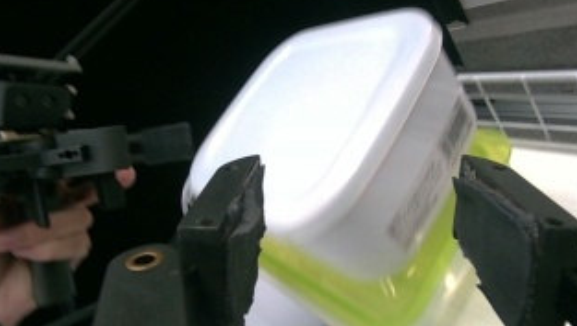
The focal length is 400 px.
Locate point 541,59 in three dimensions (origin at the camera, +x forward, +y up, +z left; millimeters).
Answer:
(1330, 365, -891)

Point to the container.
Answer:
(341, 128)

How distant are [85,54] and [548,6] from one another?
62.46 inches

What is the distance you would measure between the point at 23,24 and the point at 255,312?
2.861 feet

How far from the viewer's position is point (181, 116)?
3.897 feet

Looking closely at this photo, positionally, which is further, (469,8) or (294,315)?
(469,8)

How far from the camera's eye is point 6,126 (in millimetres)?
267

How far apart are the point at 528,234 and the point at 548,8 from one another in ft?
5.82

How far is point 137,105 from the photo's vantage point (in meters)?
1.13

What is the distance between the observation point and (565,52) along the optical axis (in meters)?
1.28

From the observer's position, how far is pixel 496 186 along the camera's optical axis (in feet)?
0.28

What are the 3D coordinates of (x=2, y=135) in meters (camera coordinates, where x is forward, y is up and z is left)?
(0.270, 0.018, 0.180)

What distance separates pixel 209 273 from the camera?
0.243 feet

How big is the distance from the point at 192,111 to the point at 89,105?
0.26m

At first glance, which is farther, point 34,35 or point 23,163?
point 34,35

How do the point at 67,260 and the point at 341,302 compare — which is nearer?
the point at 341,302

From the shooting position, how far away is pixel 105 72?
1.07 meters

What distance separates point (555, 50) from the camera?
130.8cm
